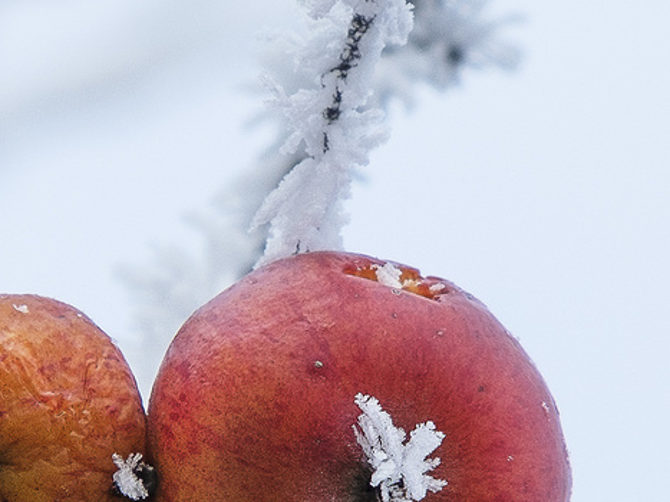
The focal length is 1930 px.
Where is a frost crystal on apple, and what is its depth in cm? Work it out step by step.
Position in the image: (398, 453)
Opposite edges: (357, 393), (425, 496)
Size in the image = √((425 - 357)² + (496 - 393)²) = 123 px
Physical size ≈ 1.8 cm
Depth = focal length · physical size / size in the image = 1930 · 1.8 / 123 = 28.2 cm
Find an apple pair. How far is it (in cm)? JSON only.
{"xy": [231, 469], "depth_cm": 27.7}
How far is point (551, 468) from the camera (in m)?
0.289
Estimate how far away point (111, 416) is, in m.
0.287
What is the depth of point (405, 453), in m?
0.276
